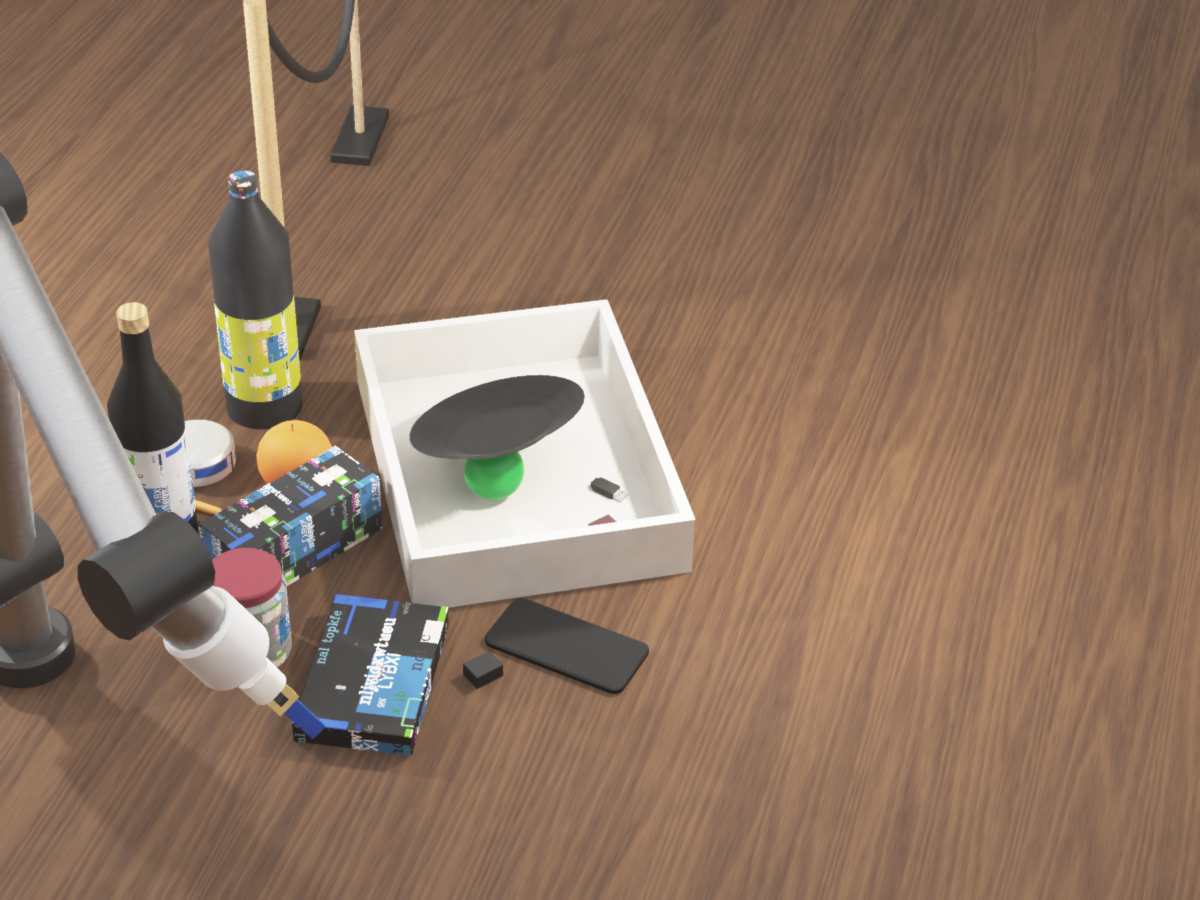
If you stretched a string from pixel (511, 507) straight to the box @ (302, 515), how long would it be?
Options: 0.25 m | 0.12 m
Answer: 0.25 m
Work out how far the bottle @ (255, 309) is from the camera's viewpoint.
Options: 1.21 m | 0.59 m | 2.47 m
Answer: 2.47 m
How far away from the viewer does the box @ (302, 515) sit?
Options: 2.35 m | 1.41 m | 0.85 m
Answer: 2.35 m
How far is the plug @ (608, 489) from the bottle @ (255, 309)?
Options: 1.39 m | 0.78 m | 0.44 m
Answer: 0.44 m
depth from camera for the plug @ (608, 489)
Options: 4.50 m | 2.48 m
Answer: 2.48 m
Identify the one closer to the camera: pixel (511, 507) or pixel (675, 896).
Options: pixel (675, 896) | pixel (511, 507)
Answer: pixel (675, 896)
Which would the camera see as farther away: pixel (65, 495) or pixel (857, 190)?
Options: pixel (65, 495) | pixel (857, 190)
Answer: pixel (857, 190)
